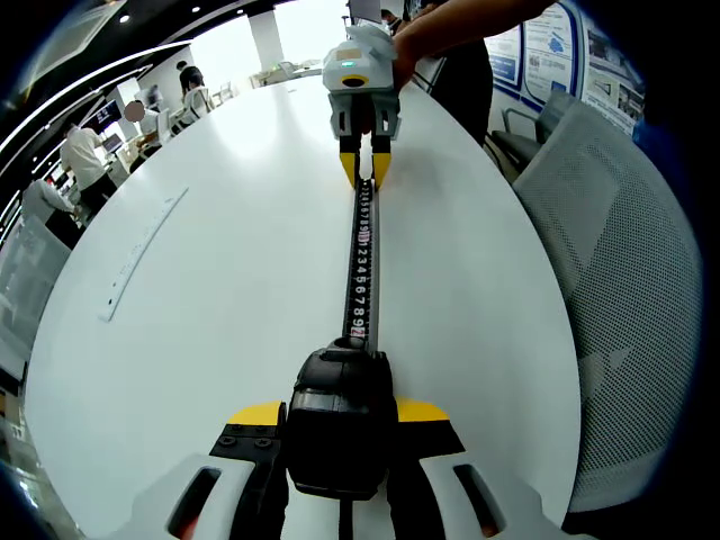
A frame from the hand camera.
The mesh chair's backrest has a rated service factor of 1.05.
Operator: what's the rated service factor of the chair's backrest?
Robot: The backrest's rated service factor is 1.05.
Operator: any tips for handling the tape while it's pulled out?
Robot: Keep a firm grip on both the case and the free end, and let it retract slowly so it doesn't snap back.
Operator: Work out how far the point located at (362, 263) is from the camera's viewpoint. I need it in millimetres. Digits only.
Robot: 216
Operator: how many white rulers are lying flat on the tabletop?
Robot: There is one white ruler lying on the tabletop.
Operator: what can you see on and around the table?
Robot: A tape measure, a white ruler, two grippers with yellow-marked jaws, chairs, and several people in the background.
